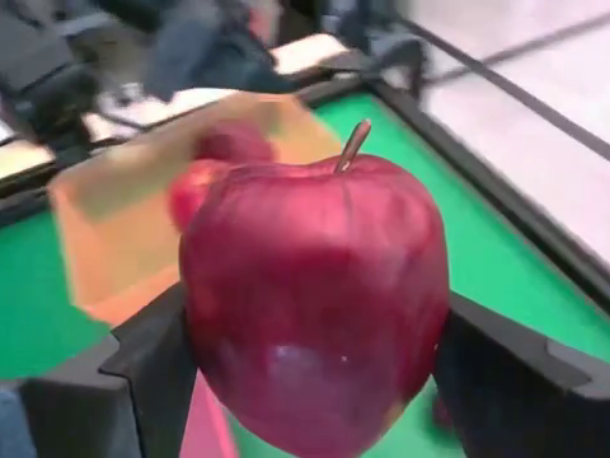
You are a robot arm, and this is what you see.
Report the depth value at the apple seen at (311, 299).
7.5 cm
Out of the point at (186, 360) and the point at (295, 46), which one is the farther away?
the point at (295, 46)
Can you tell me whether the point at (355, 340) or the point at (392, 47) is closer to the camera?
the point at (355, 340)
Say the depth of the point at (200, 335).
8.6 cm
